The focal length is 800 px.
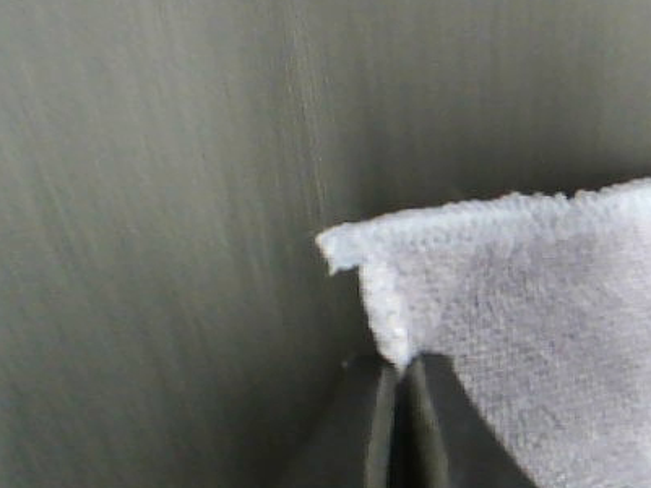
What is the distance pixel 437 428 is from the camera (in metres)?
0.093

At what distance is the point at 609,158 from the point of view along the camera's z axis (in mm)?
152

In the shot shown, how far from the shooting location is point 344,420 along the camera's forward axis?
3.78 inches

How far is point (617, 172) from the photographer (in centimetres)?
15.3
